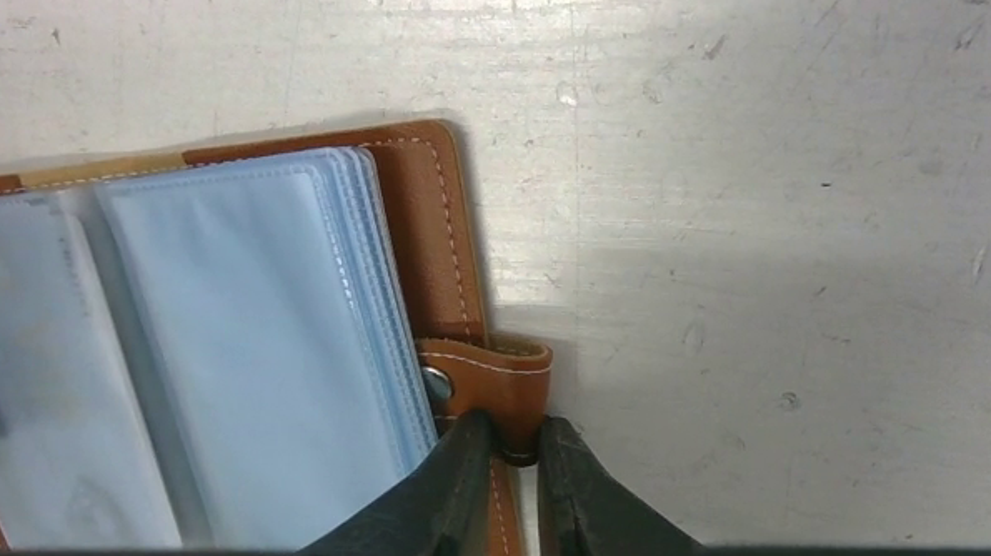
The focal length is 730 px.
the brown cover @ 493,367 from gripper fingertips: 0.7 inches
